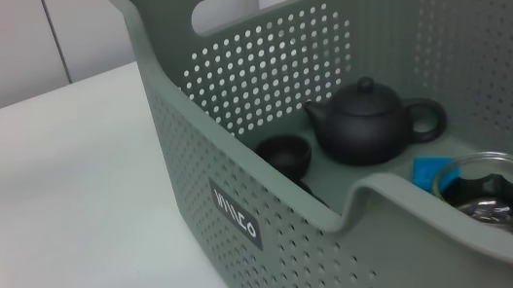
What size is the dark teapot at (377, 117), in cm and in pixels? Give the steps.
Real span ≈ 9.4 cm
Opposite edges: (319, 144), (420, 99)
Apparent span = √((420 − 319)² + (144 − 99)²) = 111 px
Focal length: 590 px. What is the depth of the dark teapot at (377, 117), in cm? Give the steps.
Depth = focal length × real span ÷ apparent span = 590 × 9.4 ÷ 111 = 50.0 cm
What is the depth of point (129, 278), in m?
0.453
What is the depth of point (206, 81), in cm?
47.9
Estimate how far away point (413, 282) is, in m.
0.208
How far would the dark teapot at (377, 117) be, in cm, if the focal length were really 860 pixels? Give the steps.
Depth = focal length × real span ÷ apparent span = 860 × 9.4 ÷ 111 = 72.8 cm
